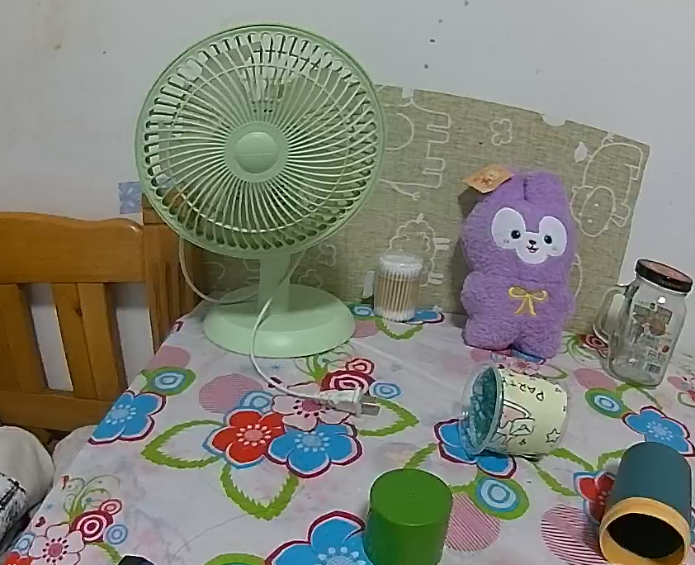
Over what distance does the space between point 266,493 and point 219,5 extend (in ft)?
1.848

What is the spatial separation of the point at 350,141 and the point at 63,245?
0.441 metres

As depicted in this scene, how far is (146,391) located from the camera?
439mm

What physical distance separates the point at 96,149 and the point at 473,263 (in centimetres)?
51.3

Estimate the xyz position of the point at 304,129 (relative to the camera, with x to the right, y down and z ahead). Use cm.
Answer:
(-3.6, -12.9, 40.9)

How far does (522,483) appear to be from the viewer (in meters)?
0.352

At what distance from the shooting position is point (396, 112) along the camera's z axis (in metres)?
0.598

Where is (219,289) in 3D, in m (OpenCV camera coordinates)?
(-0.174, 0.005, 0.681)

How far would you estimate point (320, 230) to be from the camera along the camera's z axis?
0.471 metres

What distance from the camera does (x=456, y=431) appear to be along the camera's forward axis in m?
0.413

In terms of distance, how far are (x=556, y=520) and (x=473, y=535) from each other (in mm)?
70

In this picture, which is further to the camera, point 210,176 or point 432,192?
point 432,192

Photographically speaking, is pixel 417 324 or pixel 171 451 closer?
pixel 171 451

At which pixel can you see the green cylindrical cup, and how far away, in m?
(408, 523), 0.252 m

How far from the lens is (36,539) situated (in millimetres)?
259

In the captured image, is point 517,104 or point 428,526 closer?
point 428,526

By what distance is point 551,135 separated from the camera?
0.588 meters

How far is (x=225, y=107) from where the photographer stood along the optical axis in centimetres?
40.0
